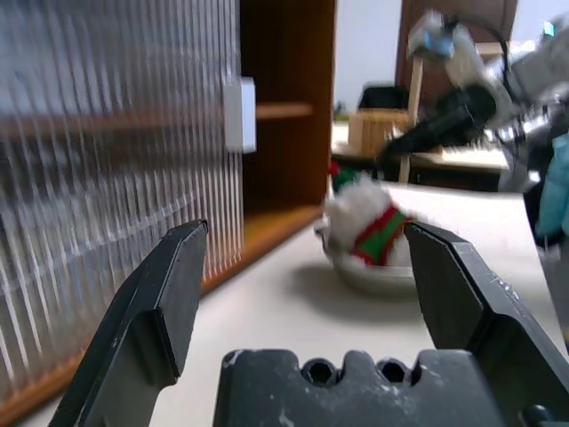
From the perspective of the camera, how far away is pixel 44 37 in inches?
7.51

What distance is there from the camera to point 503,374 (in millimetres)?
68

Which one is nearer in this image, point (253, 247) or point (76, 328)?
point (76, 328)

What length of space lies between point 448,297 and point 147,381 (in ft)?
0.23

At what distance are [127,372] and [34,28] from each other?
8.22 inches

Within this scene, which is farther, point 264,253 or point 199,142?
point 264,253

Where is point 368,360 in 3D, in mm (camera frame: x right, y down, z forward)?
(15, 26, 62)

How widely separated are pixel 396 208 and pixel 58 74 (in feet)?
0.93

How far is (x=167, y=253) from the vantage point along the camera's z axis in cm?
8.1

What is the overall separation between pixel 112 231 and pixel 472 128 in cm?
34.9

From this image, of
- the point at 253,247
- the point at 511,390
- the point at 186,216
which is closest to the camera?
the point at 511,390

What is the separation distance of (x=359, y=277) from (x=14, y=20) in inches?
12.05

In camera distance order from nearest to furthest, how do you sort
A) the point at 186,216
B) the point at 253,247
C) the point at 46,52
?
1. the point at 46,52
2. the point at 186,216
3. the point at 253,247

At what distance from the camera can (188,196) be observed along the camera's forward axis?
0.29m

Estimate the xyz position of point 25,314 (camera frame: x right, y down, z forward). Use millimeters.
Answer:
(-148, 58, 197)

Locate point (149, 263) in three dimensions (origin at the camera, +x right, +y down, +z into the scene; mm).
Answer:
(-30, 11, 78)

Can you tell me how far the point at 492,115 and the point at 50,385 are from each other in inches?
16.98

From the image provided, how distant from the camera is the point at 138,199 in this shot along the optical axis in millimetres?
251

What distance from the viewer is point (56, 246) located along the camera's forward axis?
206mm

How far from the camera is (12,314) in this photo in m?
0.19

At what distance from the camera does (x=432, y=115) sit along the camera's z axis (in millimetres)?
376

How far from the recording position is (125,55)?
22.7cm

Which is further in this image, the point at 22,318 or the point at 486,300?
the point at 22,318
